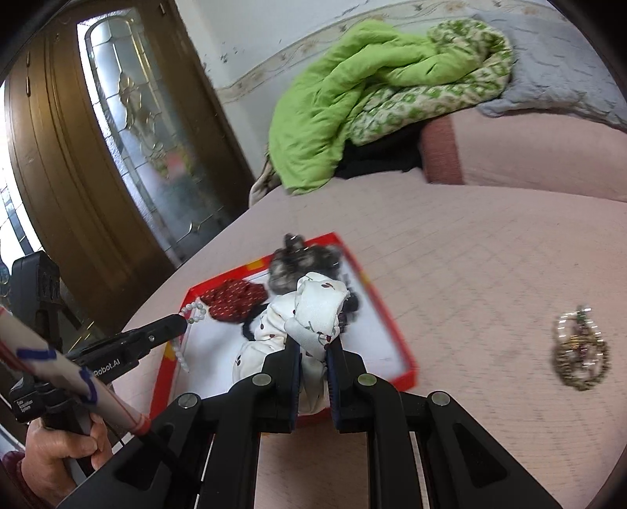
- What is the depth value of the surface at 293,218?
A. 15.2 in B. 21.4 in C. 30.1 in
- B.
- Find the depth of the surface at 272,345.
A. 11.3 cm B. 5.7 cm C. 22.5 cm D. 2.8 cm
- A.
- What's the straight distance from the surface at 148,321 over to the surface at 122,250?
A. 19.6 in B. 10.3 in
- A.
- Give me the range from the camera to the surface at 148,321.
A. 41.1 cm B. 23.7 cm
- A.
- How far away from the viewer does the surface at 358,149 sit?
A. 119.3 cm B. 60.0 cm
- B.
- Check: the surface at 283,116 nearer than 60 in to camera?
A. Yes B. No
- A.
